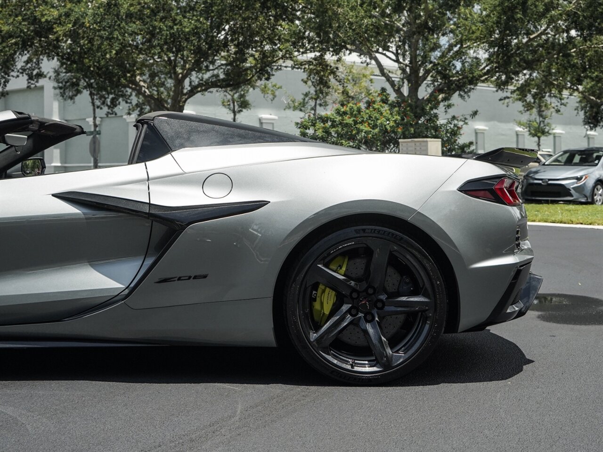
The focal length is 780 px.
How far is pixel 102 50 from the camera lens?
20266mm

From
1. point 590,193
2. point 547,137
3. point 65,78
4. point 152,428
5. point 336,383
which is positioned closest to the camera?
point 152,428

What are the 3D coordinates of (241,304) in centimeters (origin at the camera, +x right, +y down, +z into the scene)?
(-28, 37, 371)

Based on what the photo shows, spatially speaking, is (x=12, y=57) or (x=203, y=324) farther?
(x=12, y=57)

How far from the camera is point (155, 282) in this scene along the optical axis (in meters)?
3.67

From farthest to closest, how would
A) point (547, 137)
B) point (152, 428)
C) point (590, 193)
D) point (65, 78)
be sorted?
point (547, 137) → point (65, 78) → point (590, 193) → point (152, 428)

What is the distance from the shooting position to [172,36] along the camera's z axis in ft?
69.2

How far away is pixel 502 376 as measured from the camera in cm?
401

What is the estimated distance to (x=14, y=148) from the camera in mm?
3992

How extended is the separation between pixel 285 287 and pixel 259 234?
287mm

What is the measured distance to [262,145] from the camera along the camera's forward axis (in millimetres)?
3885

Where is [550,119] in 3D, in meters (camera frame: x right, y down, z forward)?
(19.25, -8.23, 60.59)

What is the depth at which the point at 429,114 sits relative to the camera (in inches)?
961

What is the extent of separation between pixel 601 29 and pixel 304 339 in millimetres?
20368

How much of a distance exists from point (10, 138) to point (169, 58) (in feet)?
62.5

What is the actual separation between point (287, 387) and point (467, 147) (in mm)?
24300

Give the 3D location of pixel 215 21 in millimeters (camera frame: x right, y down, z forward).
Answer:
(-2372, -5680, 21703)

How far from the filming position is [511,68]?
898 inches

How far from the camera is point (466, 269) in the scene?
3.73m

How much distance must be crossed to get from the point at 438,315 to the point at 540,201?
16817 mm

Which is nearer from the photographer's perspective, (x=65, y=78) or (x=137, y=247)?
(x=137, y=247)

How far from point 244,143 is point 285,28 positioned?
1945 centimetres

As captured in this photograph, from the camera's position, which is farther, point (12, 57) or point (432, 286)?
point (12, 57)
